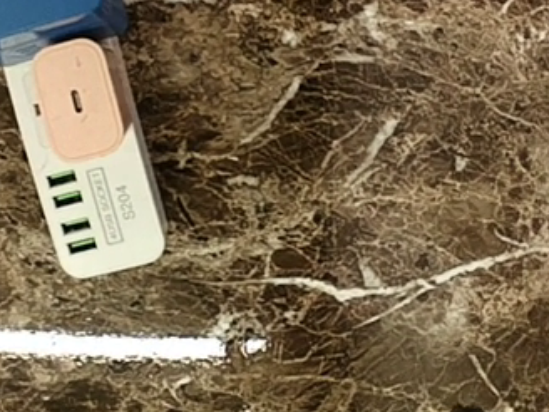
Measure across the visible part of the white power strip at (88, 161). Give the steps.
True span ~ 5.0 cm
Edge pixels: (33, 176), (145, 147)
Span in pixels = sqrt((145 - 33)**2 + (176 - 147)**2) = 116 px
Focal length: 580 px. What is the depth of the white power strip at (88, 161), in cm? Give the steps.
Depth = focal length * true span / span in pixels = 580 * 5.0 / 116 = 25.0 cm
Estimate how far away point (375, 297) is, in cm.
28.9
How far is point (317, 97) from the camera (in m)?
0.275
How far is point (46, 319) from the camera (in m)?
0.285
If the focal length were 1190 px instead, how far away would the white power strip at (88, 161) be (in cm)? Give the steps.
Depth = focal length * true span / span in pixels = 1190 * 5.0 / 116 = 51.3 cm
